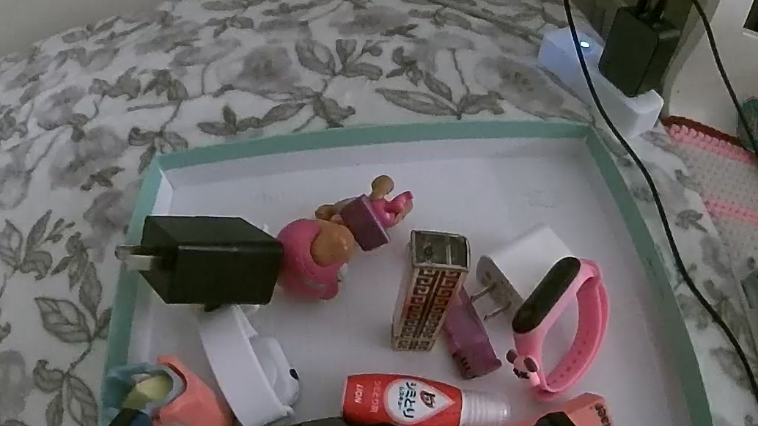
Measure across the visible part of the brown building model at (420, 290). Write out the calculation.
Physical size ≈ 2.1 cm
Edge pixels: (400, 286), (455, 297)
Size in pixels = √((455 − 400)² + (297 − 286)²) = 56 px
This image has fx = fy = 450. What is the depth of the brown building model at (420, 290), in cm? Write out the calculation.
Depth = focal length × physical size ÷ size in pixels = 450 × 2.1 ÷ 56 = 16.9 cm
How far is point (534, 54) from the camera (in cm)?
34.5
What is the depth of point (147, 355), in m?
0.228
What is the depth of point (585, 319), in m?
0.200
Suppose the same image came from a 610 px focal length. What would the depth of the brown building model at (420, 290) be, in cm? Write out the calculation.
Depth = focal length × physical size ÷ size in pixels = 610 × 2.1 ÷ 56 = 22.9 cm
